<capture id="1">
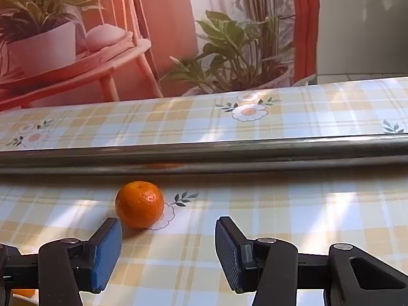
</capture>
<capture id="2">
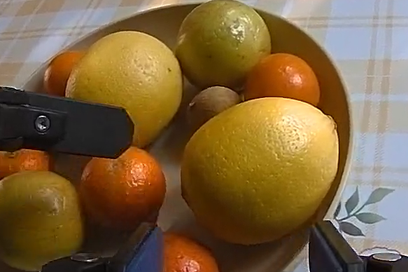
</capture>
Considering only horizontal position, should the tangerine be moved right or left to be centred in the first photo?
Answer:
Right.
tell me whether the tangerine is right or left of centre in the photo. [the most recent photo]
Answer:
Right.
